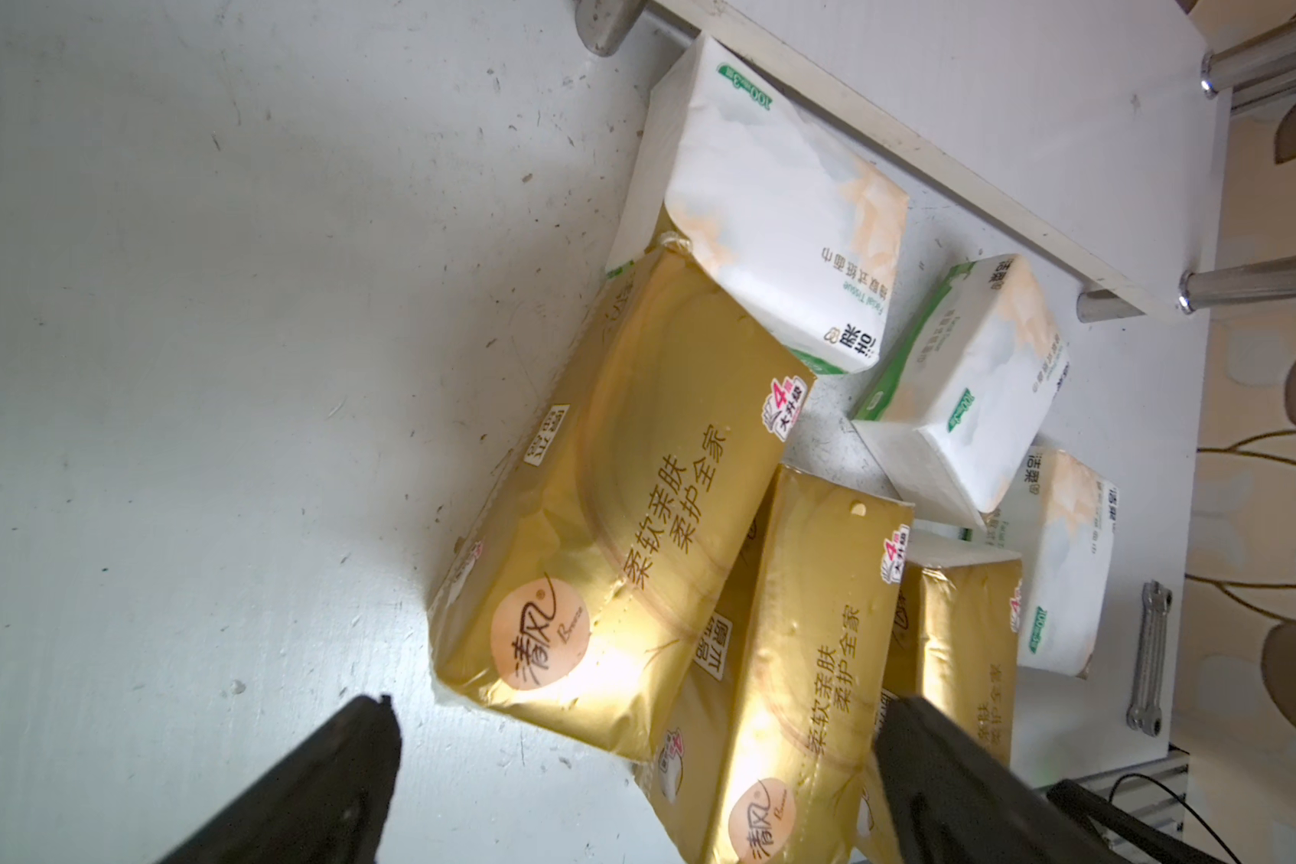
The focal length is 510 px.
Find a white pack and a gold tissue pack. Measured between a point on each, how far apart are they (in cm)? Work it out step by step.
White pack: pixel (956, 406), depth ≈ 27.9 cm
Gold tissue pack: pixel (578, 591), depth ≈ 16.1 cm
Offset across the image ≈ 20.1 cm
Depth offset = 27.9 − 16.1 = 11.8 cm
Total distance = √(offset across the image² + depth offset²) = √(20.1² + 11.8²) = 23.3 cm
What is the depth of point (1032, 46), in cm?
28.0
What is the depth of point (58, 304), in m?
0.160
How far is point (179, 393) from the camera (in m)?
0.173
